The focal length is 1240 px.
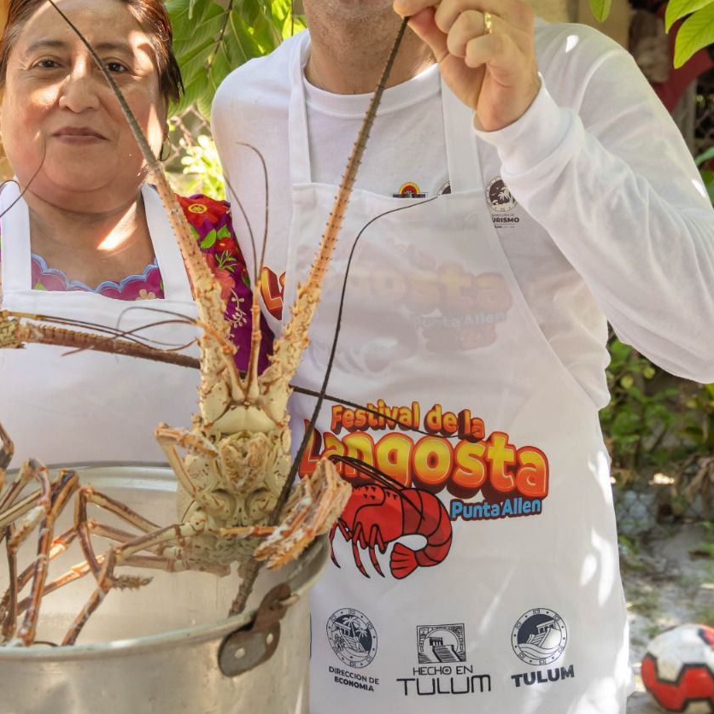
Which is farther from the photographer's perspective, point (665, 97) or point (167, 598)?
point (665, 97)

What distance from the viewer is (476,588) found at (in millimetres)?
2091

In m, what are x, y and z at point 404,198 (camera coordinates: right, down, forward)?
(0.08, -0.27, 2.13)

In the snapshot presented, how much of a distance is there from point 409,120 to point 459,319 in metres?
0.37

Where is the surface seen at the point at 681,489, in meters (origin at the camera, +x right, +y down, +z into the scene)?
(1.70, 0.70, 6.71)

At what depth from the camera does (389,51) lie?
2185mm

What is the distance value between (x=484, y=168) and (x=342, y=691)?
3.05 ft

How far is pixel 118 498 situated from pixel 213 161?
444cm

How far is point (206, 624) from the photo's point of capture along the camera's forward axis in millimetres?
1254

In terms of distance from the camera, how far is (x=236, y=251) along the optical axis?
2.30 meters

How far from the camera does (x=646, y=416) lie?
7.04m

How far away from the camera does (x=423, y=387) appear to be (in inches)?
82.7

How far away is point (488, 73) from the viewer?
166 cm

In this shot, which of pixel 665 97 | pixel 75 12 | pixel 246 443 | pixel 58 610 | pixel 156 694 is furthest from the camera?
pixel 665 97

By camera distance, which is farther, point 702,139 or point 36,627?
point 702,139

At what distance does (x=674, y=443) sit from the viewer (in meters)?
7.37

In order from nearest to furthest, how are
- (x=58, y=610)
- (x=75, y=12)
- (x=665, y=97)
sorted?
(x=58, y=610), (x=75, y=12), (x=665, y=97)

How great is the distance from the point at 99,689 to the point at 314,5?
1.31m

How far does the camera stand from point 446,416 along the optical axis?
210 centimetres

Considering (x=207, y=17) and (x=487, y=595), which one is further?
(x=207, y=17)

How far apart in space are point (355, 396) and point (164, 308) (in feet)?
1.20

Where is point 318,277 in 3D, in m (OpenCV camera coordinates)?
(-0.05, -0.10, 1.59)

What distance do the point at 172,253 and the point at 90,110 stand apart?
0.30m
